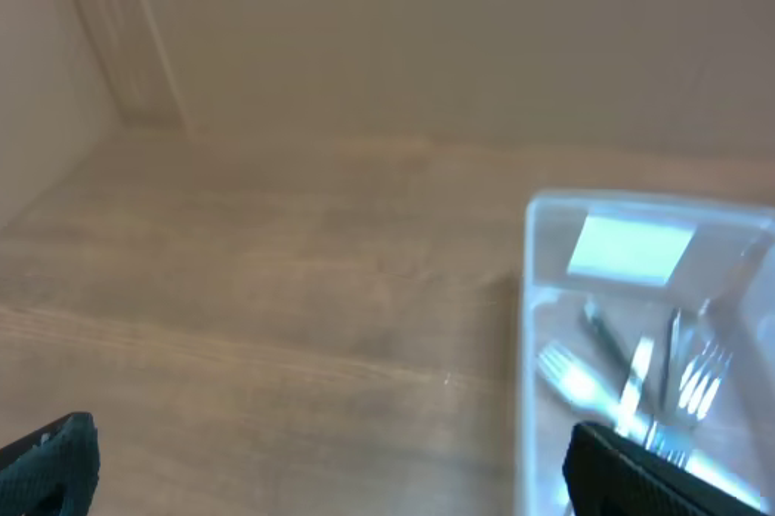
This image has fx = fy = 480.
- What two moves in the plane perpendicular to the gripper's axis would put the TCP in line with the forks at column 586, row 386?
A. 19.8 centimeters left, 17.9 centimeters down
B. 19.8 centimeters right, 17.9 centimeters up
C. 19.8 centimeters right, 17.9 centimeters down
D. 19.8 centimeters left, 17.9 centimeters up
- C.
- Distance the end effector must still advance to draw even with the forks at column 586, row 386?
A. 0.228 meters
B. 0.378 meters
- A.
